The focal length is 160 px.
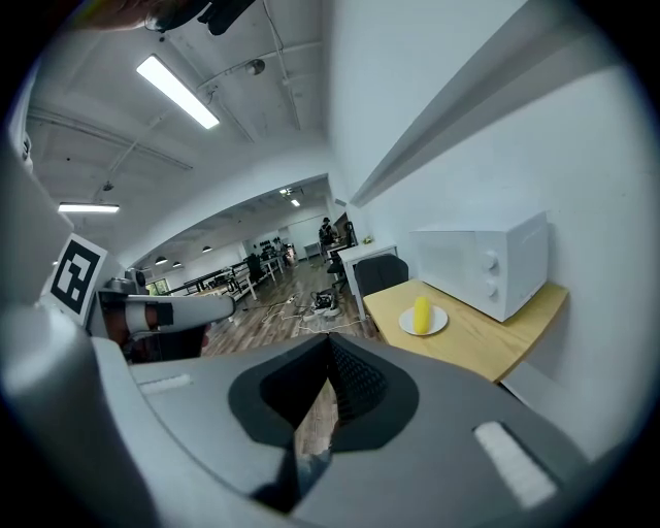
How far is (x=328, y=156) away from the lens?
2.54m

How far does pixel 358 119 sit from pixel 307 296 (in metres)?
2.86

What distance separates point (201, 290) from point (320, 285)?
281.7 centimetres

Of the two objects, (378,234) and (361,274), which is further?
(378,234)

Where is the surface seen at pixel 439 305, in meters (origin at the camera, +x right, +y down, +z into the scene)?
(0.391, 0.169, 0.470)

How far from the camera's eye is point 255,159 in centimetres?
247.4

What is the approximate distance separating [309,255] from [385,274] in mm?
3796

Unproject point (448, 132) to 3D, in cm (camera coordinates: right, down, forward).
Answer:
(56.4, -59.9, 50.7)

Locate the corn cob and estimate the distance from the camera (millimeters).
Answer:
(421, 314), 426 millimeters

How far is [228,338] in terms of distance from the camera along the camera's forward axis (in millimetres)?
2103

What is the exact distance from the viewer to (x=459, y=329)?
0.34 m

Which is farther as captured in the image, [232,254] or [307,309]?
[232,254]

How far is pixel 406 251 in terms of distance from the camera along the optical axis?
1417 mm

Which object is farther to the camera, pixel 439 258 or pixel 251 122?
pixel 251 122

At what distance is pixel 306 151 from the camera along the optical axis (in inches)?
98.59

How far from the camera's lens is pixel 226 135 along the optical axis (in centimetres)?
208.6

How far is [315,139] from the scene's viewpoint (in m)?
2.48

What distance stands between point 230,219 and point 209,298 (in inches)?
198.29
